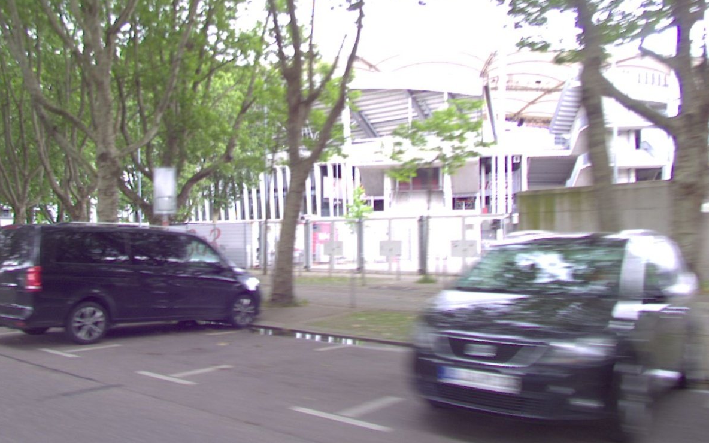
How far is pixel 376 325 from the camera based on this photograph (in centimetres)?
1179

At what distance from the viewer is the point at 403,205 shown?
75.7 m

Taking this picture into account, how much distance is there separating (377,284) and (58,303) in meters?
12.5

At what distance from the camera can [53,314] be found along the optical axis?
8.36m

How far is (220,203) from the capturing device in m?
76.4

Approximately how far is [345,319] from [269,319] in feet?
5.32

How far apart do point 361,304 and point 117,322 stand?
6845 millimetres

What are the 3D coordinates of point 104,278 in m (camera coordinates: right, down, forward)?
(-4.00, 0.88, 9.17)

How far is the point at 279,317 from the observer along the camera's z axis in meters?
12.6

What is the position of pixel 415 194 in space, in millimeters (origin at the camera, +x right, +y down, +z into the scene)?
(7614, -3392, 78175)

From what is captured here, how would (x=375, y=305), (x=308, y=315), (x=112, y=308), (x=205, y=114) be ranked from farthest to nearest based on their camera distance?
(x=205, y=114) > (x=375, y=305) > (x=308, y=315) > (x=112, y=308)

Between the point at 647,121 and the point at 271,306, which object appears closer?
the point at 271,306

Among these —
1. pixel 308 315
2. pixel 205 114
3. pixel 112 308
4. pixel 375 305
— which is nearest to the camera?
pixel 112 308

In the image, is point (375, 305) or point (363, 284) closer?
point (375, 305)

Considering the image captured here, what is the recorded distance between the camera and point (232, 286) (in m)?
11.5

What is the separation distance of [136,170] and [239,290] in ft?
59.8

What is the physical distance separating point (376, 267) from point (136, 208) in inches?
463

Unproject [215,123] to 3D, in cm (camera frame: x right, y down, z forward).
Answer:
(-586, -405, 2474)

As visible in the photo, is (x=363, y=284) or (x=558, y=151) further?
(x=558, y=151)

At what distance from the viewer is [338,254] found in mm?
28619

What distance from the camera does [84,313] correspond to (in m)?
8.84

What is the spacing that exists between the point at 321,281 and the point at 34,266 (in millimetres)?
14016

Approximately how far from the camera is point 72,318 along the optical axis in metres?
8.66
